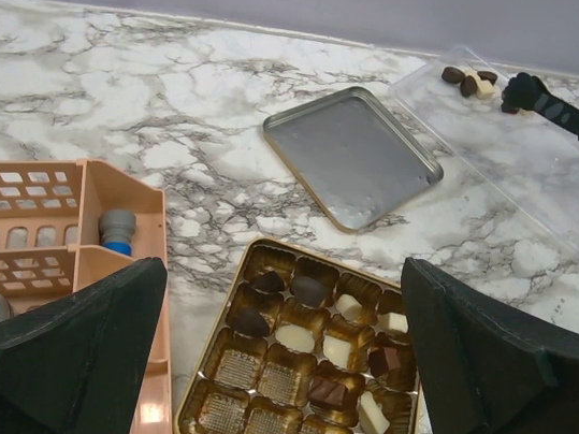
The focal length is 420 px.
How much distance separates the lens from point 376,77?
64.2 cm

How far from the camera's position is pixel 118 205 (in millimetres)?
412

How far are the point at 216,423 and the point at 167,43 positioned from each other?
1.596 feet

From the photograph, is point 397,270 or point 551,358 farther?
point 397,270

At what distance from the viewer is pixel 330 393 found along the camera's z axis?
13.77 inches

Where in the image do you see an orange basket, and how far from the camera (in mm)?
[61, 189], 380 mm

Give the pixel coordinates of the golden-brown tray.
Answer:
[239,371]

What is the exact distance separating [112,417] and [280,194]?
1.283 ft

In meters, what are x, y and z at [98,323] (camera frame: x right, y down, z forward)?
(-0.045, 0.025, 0.100)

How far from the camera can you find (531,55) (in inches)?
29.21

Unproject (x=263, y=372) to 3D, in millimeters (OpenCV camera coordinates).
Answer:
(-22, 133, 361)

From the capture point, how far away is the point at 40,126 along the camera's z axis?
470 millimetres

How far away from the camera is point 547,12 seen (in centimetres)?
66.9

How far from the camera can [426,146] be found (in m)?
0.585

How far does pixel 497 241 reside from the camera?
52.2 cm

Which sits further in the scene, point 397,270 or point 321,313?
point 397,270

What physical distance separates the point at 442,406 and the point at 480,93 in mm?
660

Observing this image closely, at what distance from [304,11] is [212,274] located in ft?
1.440

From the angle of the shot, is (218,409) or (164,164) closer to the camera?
(218,409)
